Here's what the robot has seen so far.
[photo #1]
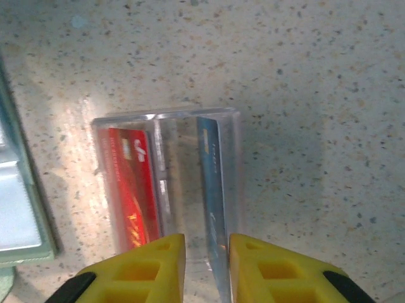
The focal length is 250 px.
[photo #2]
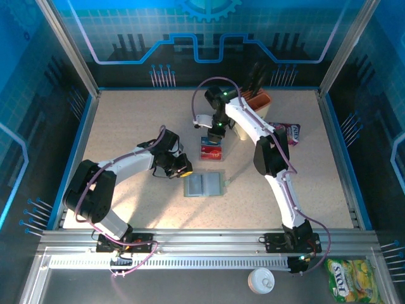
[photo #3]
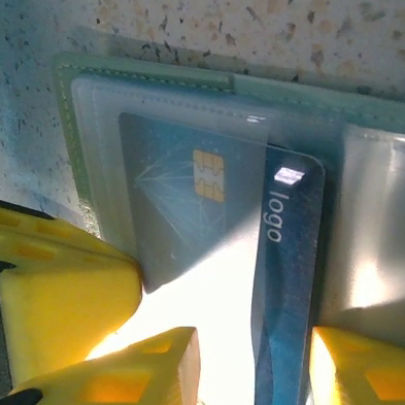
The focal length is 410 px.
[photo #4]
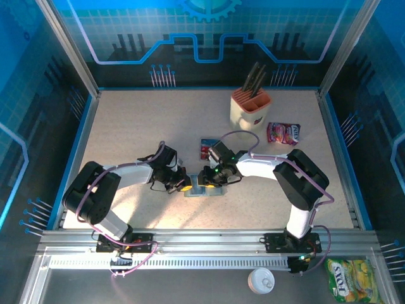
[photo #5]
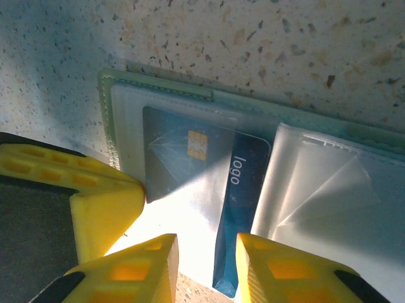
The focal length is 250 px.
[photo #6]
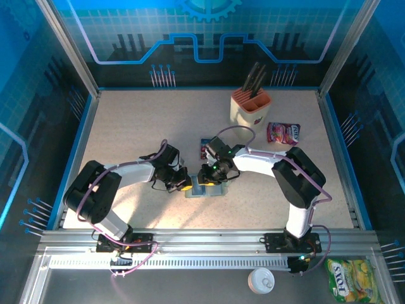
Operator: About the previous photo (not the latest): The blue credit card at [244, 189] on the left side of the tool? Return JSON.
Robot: {"value": false}
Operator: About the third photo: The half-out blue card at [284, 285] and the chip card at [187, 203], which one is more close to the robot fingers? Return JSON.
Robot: {"value": "half-out blue card"}
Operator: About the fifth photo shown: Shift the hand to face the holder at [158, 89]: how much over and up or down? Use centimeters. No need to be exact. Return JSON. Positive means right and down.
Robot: {"right_cm": -2, "down_cm": -5}
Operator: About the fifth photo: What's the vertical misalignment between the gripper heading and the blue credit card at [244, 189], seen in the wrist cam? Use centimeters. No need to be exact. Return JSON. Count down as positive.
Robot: {"down_cm": -2}
